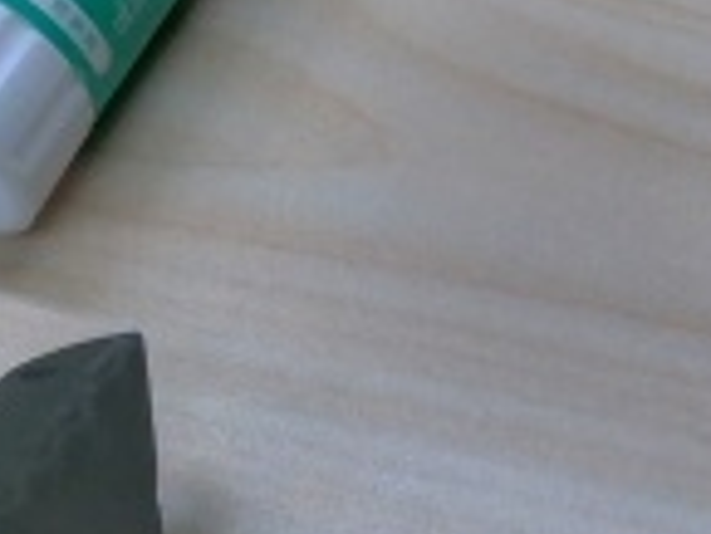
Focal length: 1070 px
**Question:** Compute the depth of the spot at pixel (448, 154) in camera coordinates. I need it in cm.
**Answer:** 13.1

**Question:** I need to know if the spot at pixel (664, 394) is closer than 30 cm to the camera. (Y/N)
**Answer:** Y.

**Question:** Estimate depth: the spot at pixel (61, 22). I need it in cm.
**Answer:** 11.9

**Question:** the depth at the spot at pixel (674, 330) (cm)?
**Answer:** 11.6

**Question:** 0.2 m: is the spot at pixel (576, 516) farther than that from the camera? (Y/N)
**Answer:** N.

